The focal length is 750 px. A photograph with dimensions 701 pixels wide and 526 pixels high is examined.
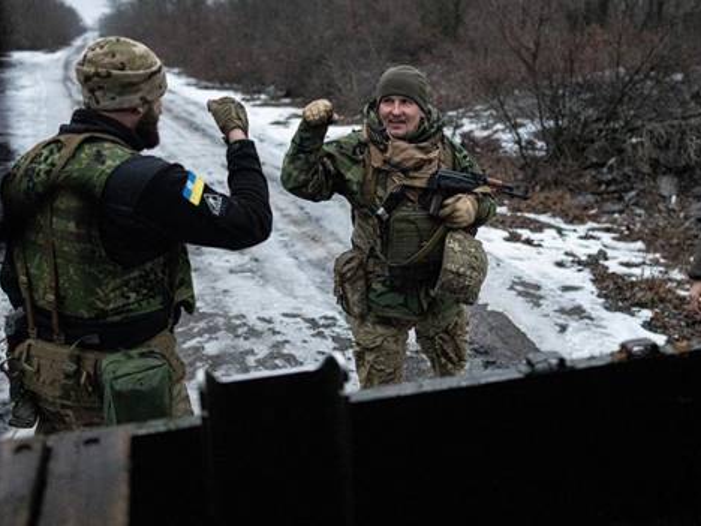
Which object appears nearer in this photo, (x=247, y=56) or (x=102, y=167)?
(x=102, y=167)

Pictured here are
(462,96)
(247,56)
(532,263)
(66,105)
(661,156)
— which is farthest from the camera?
(247,56)

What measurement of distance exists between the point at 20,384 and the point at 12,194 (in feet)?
2.19

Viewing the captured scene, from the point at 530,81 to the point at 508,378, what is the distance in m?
9.17

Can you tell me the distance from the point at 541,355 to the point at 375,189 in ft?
5.77

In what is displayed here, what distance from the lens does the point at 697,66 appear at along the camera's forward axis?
35.1 feet

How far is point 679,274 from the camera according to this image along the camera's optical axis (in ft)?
20.3

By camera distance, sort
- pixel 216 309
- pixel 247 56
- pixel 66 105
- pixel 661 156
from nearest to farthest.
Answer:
1. pixel 216 309
2. pixel 661 156
3. pixel 66 105
4. pixel 247 56

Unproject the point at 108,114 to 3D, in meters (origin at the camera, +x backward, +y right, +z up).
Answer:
(-2.46, -0.76, 0.47)

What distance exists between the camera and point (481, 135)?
476 inches

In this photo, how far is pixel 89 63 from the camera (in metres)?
2.42

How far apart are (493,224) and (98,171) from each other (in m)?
6.03

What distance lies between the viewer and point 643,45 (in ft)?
31.5

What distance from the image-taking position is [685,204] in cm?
837

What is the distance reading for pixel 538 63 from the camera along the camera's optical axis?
388 inches

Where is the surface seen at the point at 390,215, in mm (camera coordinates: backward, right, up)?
(-3253, 174, 207)

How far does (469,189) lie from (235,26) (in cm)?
2935

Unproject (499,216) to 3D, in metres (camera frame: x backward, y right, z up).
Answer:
(-8.11, 1.63, 0.51)

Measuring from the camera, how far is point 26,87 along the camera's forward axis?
70.0ft

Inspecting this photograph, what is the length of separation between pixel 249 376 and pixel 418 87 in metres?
2.19

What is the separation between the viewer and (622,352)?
1705 mm

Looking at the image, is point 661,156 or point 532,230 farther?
point 661,156

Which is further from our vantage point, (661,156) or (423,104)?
(661,156)
